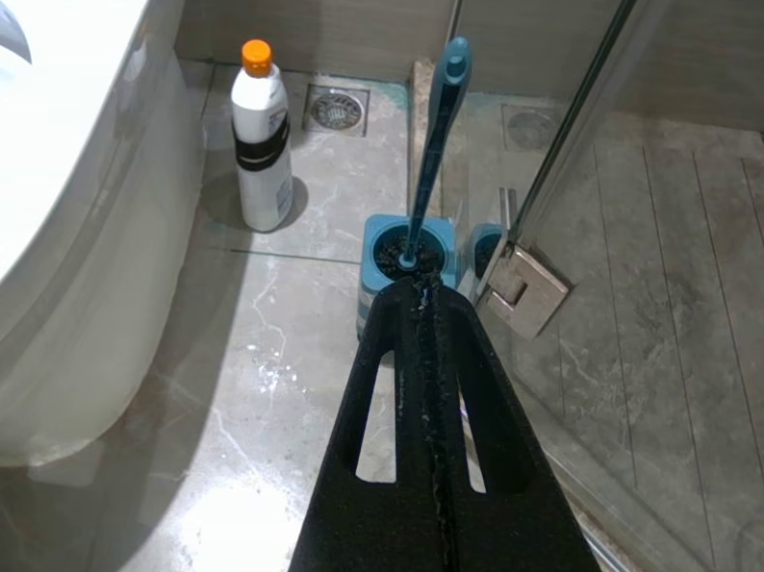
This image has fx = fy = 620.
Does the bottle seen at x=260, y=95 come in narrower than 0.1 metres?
yes
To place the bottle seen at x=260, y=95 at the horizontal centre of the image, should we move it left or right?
right
